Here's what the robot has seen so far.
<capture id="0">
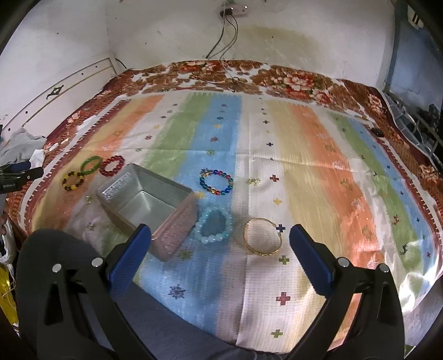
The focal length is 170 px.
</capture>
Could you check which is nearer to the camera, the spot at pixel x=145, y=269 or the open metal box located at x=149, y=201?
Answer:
spot at pixel x=145, y=269
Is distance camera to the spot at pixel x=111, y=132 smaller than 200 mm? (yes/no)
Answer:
No.
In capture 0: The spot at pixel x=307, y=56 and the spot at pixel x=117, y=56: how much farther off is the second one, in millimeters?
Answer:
143
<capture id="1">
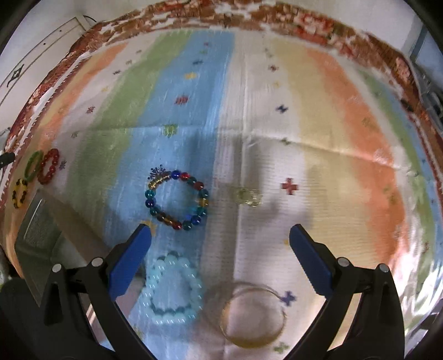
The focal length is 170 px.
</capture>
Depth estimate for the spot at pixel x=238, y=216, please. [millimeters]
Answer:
160
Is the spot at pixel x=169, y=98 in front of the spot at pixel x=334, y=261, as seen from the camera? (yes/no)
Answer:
No.
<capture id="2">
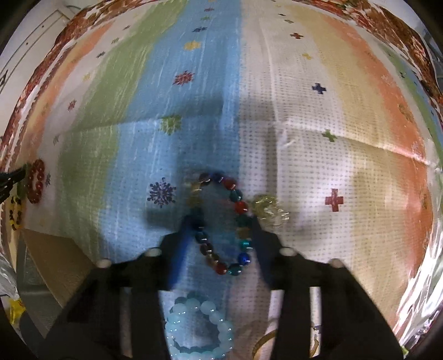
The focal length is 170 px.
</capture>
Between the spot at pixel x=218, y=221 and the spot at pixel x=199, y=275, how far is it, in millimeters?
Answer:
44
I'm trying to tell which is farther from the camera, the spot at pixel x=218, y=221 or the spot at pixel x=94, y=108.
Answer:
spot at pixel x=94, y=108
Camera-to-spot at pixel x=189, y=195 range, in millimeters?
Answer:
124
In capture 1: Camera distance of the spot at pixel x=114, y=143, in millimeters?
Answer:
195
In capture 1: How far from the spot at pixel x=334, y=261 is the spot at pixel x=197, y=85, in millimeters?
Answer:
270
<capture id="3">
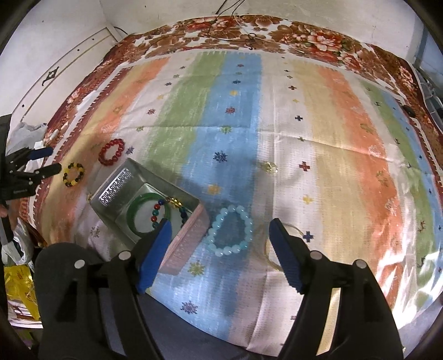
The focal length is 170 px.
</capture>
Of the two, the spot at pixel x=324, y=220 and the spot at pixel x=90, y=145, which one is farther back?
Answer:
spot at pixel x=90, y=145
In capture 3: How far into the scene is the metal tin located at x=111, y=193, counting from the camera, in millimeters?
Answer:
217
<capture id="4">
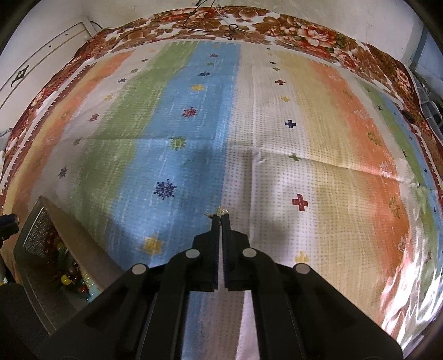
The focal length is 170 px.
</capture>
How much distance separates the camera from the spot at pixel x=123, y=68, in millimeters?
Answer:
324
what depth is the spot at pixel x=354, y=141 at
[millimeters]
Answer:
211
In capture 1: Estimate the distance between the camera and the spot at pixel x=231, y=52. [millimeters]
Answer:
288
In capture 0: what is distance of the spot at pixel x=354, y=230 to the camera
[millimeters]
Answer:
232
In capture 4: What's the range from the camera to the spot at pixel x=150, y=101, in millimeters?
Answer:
241
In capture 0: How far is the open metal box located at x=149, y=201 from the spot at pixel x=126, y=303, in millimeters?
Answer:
189
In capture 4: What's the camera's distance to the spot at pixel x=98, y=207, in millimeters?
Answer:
160
